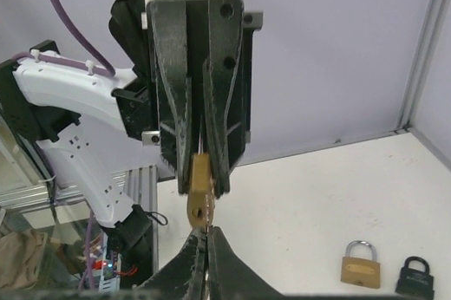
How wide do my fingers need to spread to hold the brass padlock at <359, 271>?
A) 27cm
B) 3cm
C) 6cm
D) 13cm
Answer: C
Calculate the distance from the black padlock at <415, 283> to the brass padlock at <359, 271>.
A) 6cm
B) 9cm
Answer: B
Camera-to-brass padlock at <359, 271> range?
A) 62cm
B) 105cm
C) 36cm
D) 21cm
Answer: A
